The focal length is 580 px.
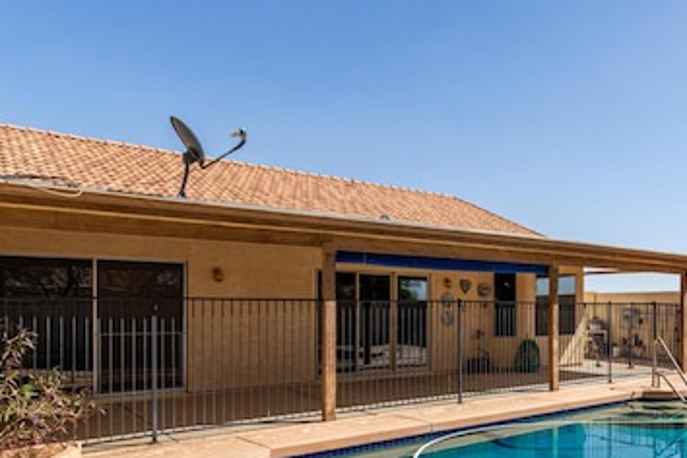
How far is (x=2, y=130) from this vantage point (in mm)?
16403

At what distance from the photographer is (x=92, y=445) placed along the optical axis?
953cm

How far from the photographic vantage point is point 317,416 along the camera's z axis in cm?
1129

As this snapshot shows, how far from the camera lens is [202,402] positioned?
1328cm

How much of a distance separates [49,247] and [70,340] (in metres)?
2.00

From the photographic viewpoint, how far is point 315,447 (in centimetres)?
931

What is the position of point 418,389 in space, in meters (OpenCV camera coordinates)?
(1.96, 4.19, 14.72)

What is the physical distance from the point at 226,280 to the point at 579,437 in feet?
29.3

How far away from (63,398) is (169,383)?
5.61 meters

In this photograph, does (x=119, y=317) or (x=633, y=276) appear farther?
(x=633, y=276)

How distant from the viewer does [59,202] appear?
859 centimetres

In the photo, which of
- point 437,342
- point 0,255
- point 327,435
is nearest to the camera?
point 327,435

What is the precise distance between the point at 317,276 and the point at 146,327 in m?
4.35

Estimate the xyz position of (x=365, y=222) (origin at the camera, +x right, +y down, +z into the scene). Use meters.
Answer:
(0.44, -0.09, 10.31)

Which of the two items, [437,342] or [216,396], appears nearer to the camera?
[216,396]

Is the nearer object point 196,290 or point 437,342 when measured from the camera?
point 196,290

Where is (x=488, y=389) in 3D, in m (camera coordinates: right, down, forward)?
(3.79, 4.22, 14.53)

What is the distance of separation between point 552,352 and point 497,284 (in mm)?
5527

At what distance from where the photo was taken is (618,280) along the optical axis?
2410 centimetres

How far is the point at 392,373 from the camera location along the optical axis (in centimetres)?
1701

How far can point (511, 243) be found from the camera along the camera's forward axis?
12.3m

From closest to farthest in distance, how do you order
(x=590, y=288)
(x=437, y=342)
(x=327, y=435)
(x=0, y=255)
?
(x=327, y=435)
(x=0, y=255)
(x=437, y=342)
(x=590, y=288)

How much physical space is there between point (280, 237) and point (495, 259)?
5.54 metres
